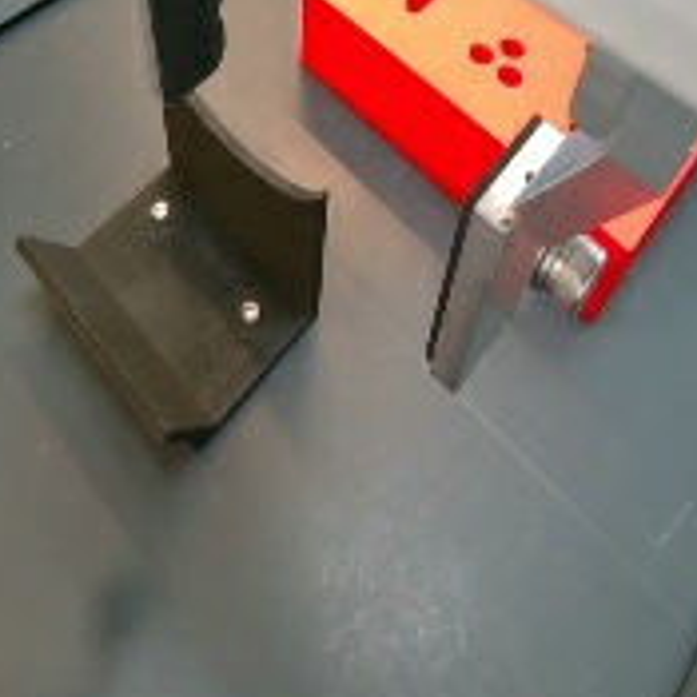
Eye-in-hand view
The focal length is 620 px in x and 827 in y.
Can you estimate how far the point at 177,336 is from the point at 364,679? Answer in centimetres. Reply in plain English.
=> I get 15.6 centimeters.
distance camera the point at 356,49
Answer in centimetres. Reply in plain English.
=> I'd estimate 38.5 centimeters.
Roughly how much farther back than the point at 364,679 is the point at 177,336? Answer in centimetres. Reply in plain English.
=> Around 5.0 centimeters, I think.
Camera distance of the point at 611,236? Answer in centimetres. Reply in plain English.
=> Close to 32.5 centimeters.
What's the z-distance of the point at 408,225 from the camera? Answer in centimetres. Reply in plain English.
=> 37.9 centimeters from the camera.
